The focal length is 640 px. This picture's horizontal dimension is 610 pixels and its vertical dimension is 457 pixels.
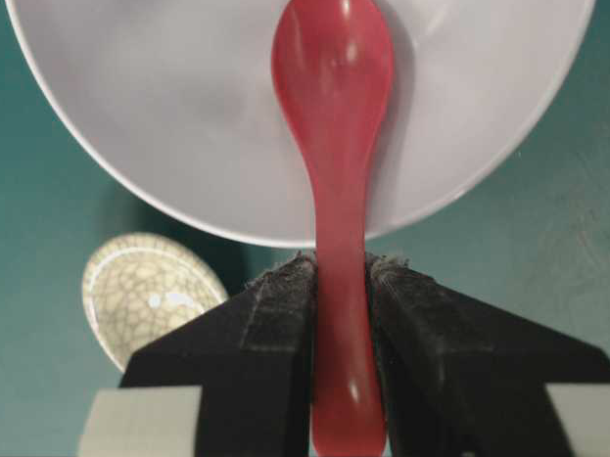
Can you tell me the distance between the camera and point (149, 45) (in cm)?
20.2

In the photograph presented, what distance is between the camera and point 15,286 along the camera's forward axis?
297mm

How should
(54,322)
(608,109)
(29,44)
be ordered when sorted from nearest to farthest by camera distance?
(29,44) < (608,109) < (54,322)

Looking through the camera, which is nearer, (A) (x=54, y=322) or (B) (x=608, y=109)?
(B) (x=608, y=109)

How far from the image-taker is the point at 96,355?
304mm

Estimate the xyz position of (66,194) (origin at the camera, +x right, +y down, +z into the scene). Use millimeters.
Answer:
(-102, -15, 271)

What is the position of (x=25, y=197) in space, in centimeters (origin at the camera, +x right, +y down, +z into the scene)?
(-12.2, -1.4, 27.6)

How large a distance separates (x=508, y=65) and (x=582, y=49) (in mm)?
60

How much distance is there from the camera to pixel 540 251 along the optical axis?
23.4 centimetres

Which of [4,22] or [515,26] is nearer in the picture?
[515,26]

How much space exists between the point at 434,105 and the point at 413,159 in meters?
0.017

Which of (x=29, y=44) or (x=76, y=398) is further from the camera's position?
(x=76, y=398)

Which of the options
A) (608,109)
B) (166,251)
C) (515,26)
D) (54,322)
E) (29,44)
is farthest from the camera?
(54,322)

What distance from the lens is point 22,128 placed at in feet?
0.864

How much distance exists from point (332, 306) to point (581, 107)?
0.396 ft

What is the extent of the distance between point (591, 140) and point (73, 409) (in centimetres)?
26.8

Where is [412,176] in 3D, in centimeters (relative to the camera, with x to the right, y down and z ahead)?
(2.9, -1.4, 17.3)

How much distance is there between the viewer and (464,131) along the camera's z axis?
0.551 ft

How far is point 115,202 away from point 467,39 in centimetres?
16.0

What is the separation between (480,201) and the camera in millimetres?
232

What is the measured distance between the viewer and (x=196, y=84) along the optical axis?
205mm

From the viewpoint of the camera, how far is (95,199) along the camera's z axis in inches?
10.59

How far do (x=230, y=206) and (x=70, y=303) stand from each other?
0.144 meters
